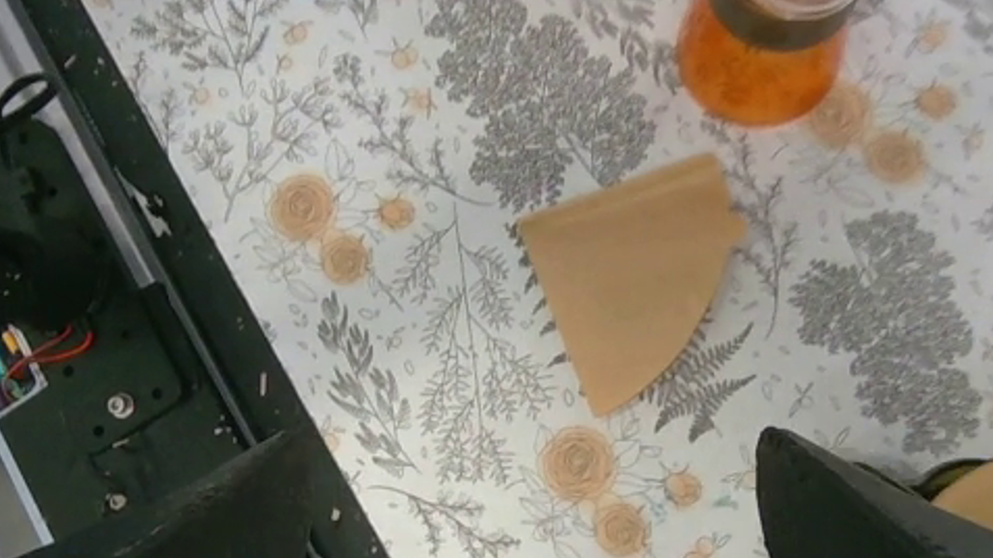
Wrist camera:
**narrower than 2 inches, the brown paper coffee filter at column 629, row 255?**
No.

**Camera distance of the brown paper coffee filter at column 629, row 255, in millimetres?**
444 millimetres.

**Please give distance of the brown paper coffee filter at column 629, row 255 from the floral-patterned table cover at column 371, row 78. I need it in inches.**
7.3 inches.

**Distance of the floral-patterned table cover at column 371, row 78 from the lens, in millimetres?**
477 millimetres.

